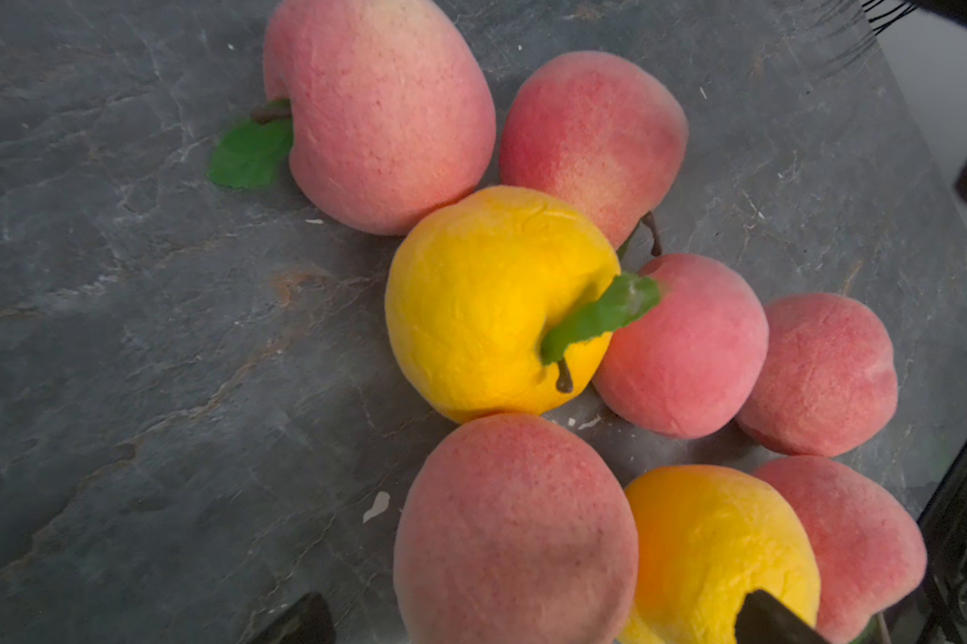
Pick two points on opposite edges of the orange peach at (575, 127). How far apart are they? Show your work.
True size ≈ 6.6 cm
Opposite edges: (518, 94), (672, 183)
Size in pixels = √((672 − 518)² + (183 − 94)²) = 178 px
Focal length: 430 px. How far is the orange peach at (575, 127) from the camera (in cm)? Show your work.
Distance = focal length × true size ÷ size in pixels = 430 × 6.6 ÷ 178 = 15.9 cm
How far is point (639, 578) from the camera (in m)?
0.14
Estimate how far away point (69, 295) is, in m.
0.13
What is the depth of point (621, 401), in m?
0.17
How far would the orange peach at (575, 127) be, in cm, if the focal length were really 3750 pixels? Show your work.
Distance = focal length × true size ÷ size in pixels = 3750 × 6.6 ÷ 178 = 139.0 cm
